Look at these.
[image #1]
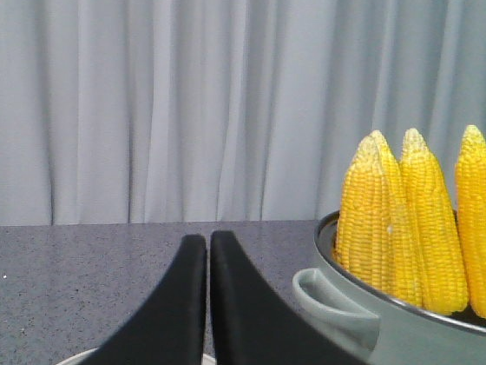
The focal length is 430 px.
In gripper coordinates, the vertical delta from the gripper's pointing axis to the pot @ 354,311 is 15 centimetres down.
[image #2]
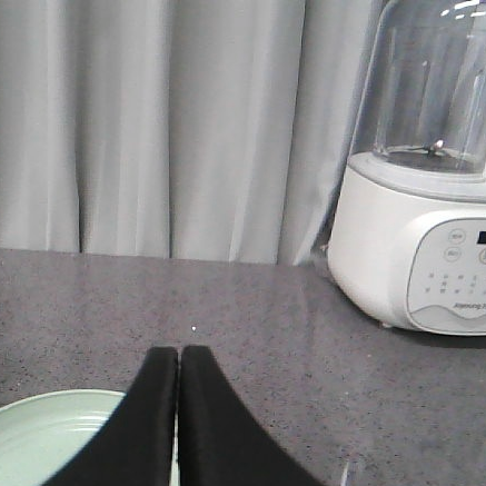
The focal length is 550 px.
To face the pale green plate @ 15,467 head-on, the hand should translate 12 centimetres to the left and 22 centimetres down.
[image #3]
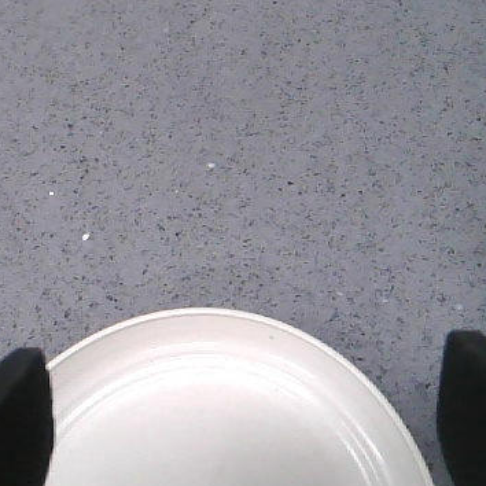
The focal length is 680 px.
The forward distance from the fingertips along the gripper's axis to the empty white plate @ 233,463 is 14 centimetres.
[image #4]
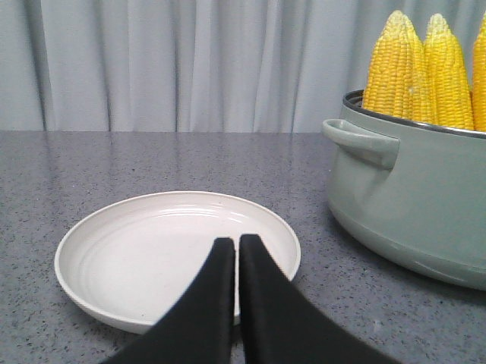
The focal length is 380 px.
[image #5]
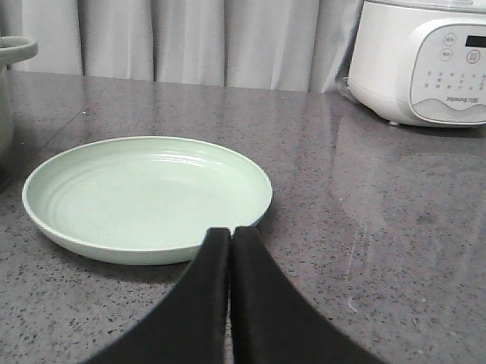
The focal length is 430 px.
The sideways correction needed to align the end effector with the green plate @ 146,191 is 7 centimetres to the left.
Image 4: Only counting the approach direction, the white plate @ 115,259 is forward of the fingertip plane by 17 centimetres.
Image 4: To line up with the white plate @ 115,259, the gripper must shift left.
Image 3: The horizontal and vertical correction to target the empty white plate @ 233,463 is 0 centimetres to the left and 14 centimetres down.
